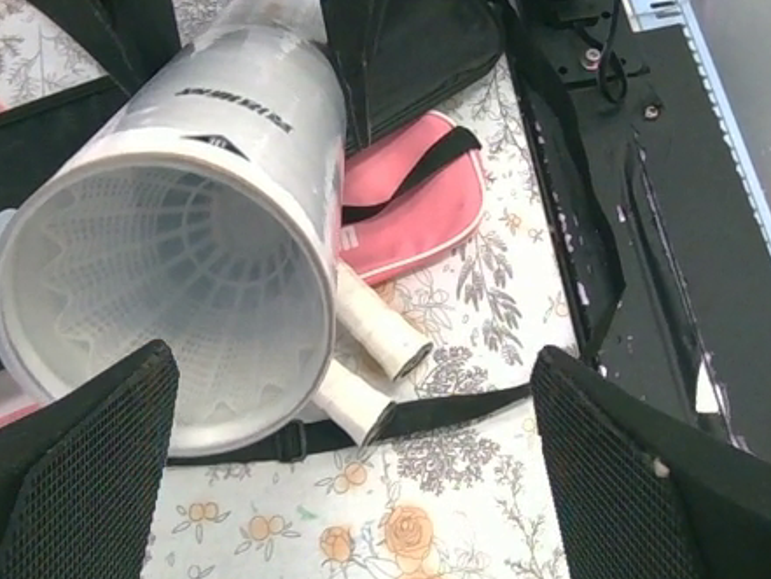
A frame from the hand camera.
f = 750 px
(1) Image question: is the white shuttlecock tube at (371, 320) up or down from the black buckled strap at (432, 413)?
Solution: up
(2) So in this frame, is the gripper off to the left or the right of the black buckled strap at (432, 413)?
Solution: left
